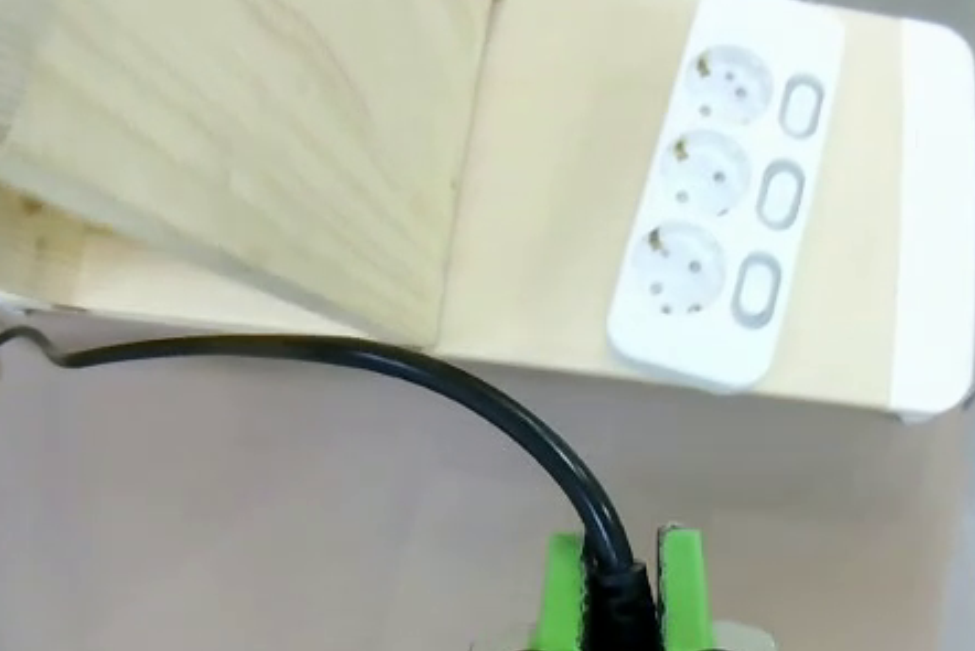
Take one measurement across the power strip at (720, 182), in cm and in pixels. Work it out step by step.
Physical span ≈ 6.8 cm
Edge pixels: (651, 164), (809, 206)
Span in the image = √((809 − 651)² + (206 − 164)²) = 163 px
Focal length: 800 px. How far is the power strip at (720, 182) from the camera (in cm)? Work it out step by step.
Distance from the camera = focal length × physical span / span in the image = 800 × 6.8 / 163 = 33.4 cm
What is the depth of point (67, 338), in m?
0.42
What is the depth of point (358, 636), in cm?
39.7
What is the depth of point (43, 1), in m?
0.09
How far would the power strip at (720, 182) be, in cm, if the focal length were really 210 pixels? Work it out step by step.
Distance from the camera = focal length × physical span / span in the image = 210 × 6.8 / 163 = 8.8 cm
